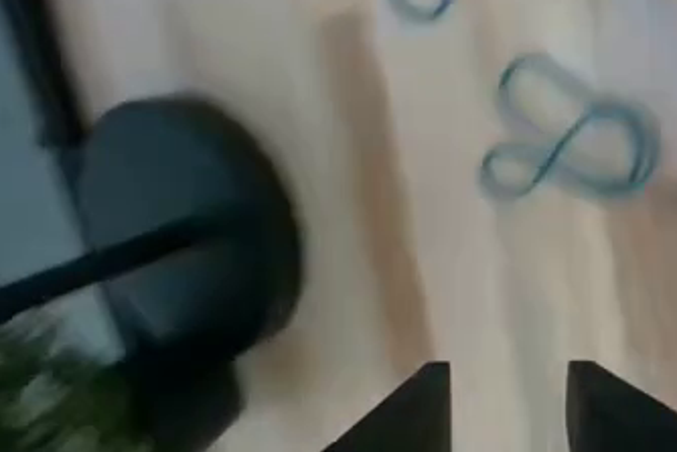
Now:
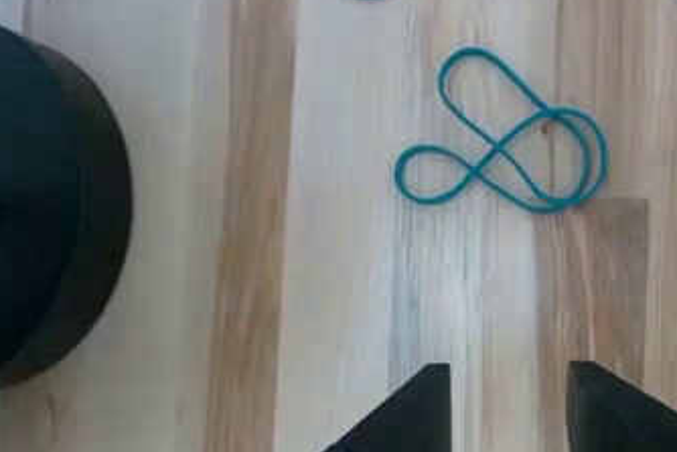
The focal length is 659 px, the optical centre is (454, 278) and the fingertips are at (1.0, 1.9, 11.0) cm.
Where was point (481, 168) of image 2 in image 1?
[550, 163]
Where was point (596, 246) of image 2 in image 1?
[656, 223]
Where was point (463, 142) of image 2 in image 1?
[531, 142]
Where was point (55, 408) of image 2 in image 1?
[295, 357]
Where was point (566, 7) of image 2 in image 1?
[598, 2]
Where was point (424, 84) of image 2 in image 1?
[490, 89]
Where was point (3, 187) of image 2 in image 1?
[214, 222]
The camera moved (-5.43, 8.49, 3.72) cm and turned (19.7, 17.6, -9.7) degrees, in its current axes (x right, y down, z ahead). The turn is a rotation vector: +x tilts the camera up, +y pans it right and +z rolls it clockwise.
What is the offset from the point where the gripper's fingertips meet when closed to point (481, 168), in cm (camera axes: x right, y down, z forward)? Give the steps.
Same point in image 1: (550, 163)
Lens distortion: small
Corrected for the turn = (550, 163) rotated by (-19.7, -17.6, 9.7) degrees = (343, 393)
Shift in y = 393 - 168 = 225 px
Pixels from centre = 393 - 278 = 115 px
Depth = (focal length · move down - pixels from centre · move ahead) / shift = (659 · 8.49 - 115 · 3.72) / 225 = (5594.91 - 427.8) / 225 = 5167.11 / 225 = 23.0 cm
Right of the camera = (x - centre x) · depth / focal length = (481 - 454) · 23.0 / 659 = 0.9 cm
Down from the camera = (y - centre y) · depth / focal length = (168 - 278) · 23.0 / 659 = -3.8 cm
From the fingertips = (right, down, depth) - fingertips = (0.9, -3.8, 23.0) - (1.0, 1.9, 11.0) = (-0.1, -5.7, 12.0) cm
Between the fingers? no
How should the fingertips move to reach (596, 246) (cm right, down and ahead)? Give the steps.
Same point in image 1: (656, 223)
Lens distortion: small
Corrected for the turn = (656, 223) rotated by (-19.7, -17.6, 9.7) degrees = (437, 470)
Shift in y = 470 - 246 = 224 px
Pixels from centre = 470 - 278 = 192 px
Depth = (focal length · move down - pixels from centre · move ahead) / shift = (659 · 8.49 - 192 · 3.72) / 224 = (5594.91 - 714.24) / 224 = 4880.67 / 224 = 21.8 cm
Right of the camera = (x - centre x) · depth / focal length = (596 - 454) · 21.8 / 659 = 4.7 cm
Down from the camera = (y - centre y) · depth / focal length = (246 - 278) · 21.8 / 659 = -1.1 cm
From the fingertips = (right, down, depth) - fingertips = (4.7, -1.1, 21.8) - (1.0, 1.9, 11.0) = (3.7, -3.0, 10.8) cm
Between the fingers? no
